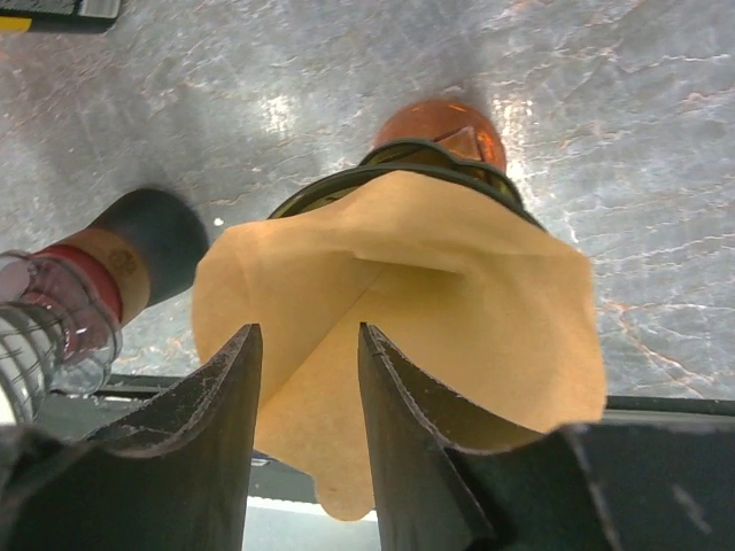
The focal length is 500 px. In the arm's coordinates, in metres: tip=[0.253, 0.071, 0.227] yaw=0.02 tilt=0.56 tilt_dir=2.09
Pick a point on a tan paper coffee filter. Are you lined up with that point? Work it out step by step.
Tan paper coffee filter: at (322, 269)
Going straight down, the gripper lands at: (325, 306)
Gap right in the image ≈ 0.000 m
Gap up in the image ≈ 0.015 m
Image right, in the arm's axes = (cos(yaw), sin(yaw)) = (cos(0.02), sin(0.02)) = (1.000, 0.020)
Image up, in the arm's axes = (-sin(yaw), cos(yaw)) = (-0.020, 1.000)
Move = gap right · image right + gap up · image up = 0.000 · (1.000, 0.020) + 0.015 · (-0.020, 1.000) = (0.000, 0.015) m
Target = tip + move = (0.253, 0.071) + (0.000, 0.015) = (0.253, 0.086) m
Length of the move = √(0.000² + 0.015²) = 0.015 m
Lined up (within 0.02 m)? 0.015 < 0.02, so yes
